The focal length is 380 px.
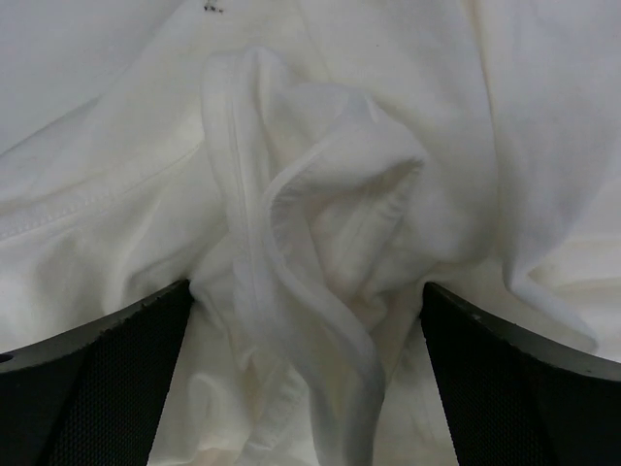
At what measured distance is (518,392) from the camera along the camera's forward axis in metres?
0.079

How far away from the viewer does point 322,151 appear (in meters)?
0.107

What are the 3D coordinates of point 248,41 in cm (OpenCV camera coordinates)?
(-2.0, -6.2, 12.0)

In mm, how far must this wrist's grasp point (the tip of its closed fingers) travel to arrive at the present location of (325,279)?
34

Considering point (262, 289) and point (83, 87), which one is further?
point (83, 87)

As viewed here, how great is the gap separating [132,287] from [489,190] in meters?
0.120

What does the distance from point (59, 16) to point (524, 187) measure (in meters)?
0.166

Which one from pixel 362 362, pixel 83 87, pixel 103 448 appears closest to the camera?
pixel 103 448

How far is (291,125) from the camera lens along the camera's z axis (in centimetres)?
11.3

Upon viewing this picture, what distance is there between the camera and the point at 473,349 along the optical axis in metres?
0.100

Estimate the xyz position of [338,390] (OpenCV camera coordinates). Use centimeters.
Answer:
(0.9, 4.8, 11.8)

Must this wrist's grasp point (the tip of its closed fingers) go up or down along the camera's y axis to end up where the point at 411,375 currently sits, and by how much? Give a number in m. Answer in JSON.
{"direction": "down", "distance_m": 0.027}

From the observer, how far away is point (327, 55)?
0.118 m

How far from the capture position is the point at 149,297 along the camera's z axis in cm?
12.3

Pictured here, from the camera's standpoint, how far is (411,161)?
4.47 inches

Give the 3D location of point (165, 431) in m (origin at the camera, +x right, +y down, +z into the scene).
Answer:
(-0.049, 0.066, 0.127)

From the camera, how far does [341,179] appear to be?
110mm

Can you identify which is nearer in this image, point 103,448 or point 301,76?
point 103,448

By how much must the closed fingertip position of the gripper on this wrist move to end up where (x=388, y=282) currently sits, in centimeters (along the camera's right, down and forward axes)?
(2.9, -0.5, -2.7)

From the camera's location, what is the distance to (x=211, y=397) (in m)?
0.128

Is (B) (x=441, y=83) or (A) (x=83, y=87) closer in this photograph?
(B) (x=441, y=83)

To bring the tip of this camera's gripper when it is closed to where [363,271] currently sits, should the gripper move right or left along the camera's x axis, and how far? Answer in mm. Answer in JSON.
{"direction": "right", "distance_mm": 20}

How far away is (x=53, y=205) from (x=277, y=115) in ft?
0.266

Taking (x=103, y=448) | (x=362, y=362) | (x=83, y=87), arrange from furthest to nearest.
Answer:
(x=83, y=87)
(x=362, y=362)
(x=103, y=448)

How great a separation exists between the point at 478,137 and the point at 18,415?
0.130 m

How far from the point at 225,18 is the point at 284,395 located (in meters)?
0.124

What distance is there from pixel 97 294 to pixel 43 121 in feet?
0.226
